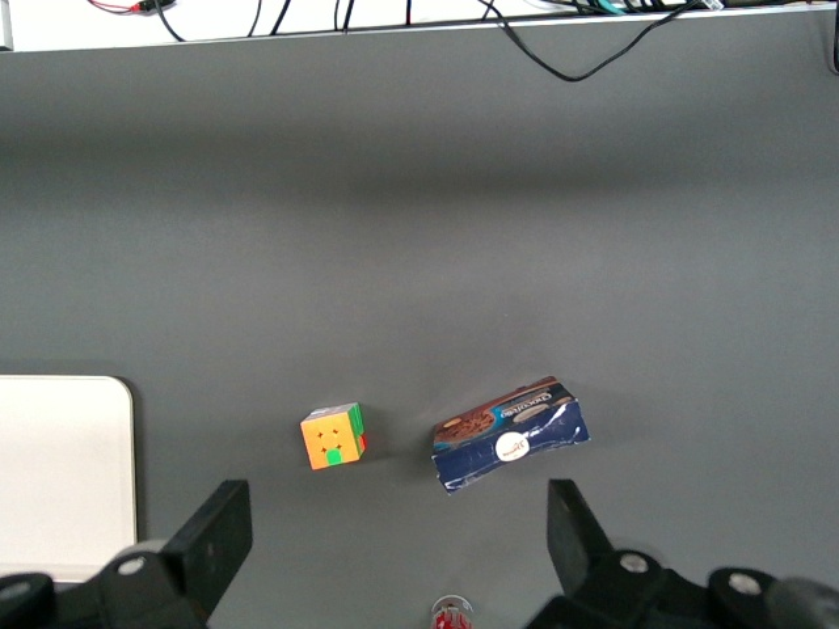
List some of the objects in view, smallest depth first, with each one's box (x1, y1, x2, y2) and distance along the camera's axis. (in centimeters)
1. blue cookie box: [433, 398, 590, 494]; 52.1 cm
2. toy puzzle cube: [300, 402, 366, 469]; 56.5 cm

